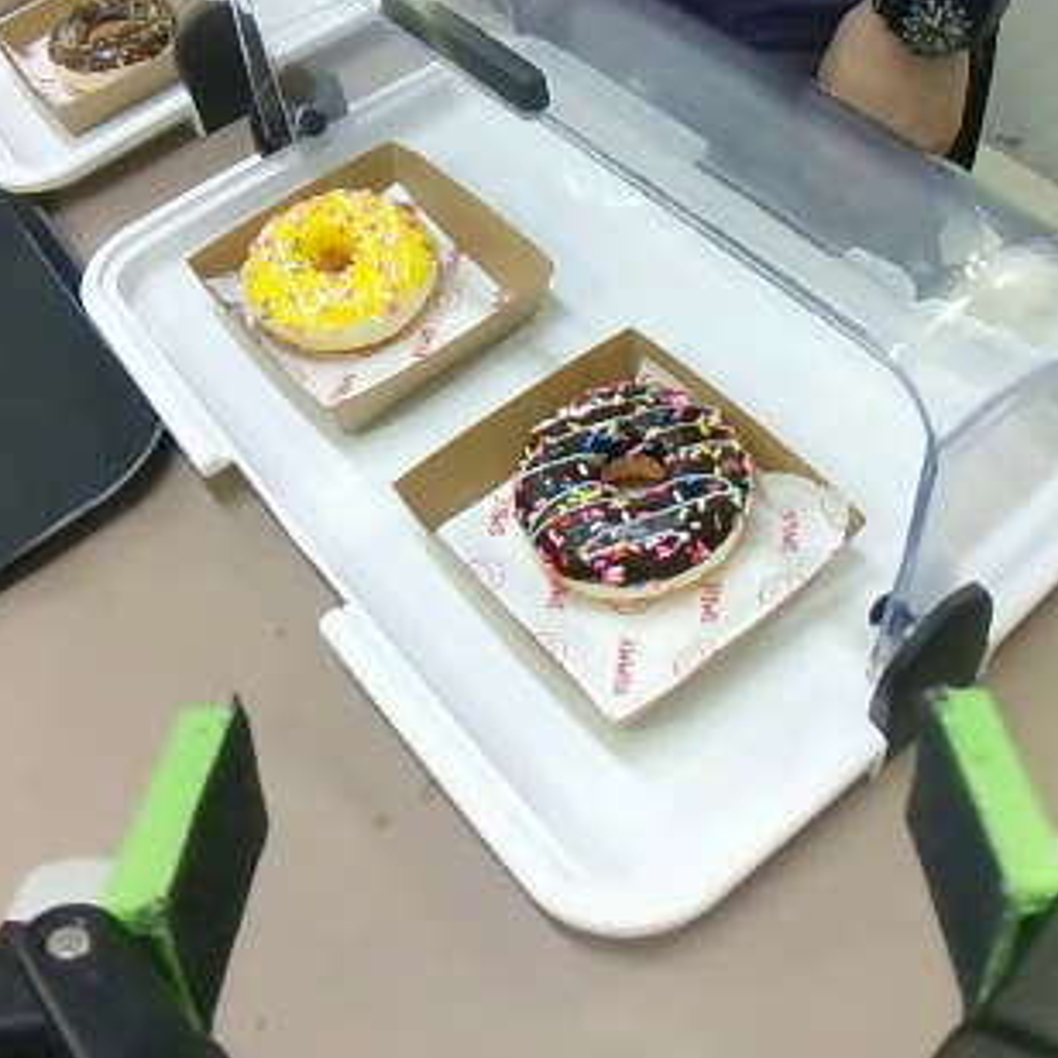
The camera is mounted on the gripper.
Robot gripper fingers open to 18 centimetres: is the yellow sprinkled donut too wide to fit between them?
no
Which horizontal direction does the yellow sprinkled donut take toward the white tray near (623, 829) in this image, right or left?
right
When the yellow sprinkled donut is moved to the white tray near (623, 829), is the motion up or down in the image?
down
